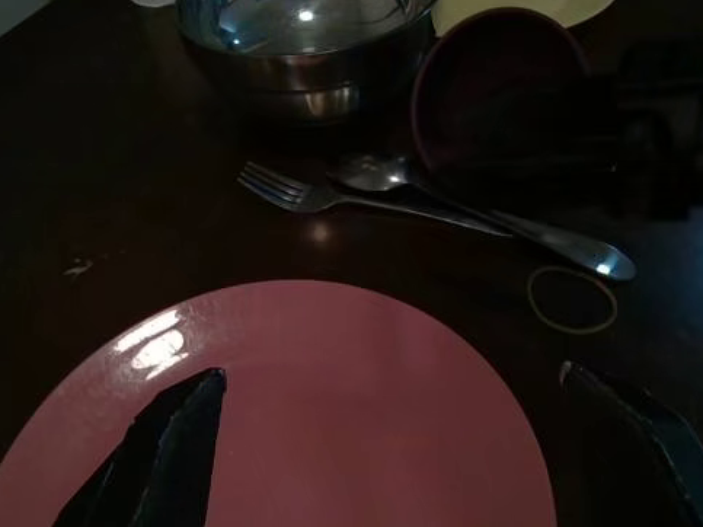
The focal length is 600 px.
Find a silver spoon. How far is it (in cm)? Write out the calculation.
Position in the image: (374, 173)
Endpoints: (342, 159), (634, 264)
Size in pixels = sqrt((634 - 342)^2 + (264 - 159)^2) = 310 px
True size: about 17.3 cm
Depth = focal length * true size / size in pixels = 600 * 17.3 / 310 = 33.5 cm
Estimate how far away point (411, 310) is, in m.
0.261
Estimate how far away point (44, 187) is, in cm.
37.8
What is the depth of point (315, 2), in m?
0.404
